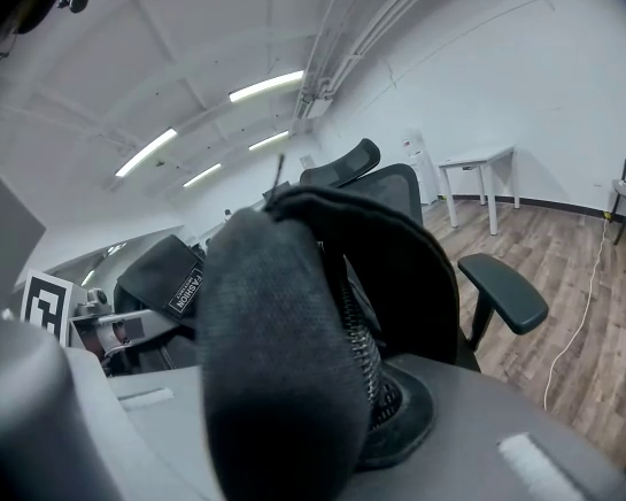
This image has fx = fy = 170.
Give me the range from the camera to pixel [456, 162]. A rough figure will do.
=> The depth is 4 ft.
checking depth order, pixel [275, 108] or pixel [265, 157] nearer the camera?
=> It looks like pixel [275, 108] is nearer.
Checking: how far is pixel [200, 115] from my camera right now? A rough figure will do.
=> 9 ft.
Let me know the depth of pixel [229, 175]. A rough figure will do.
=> Close to 17 ft.
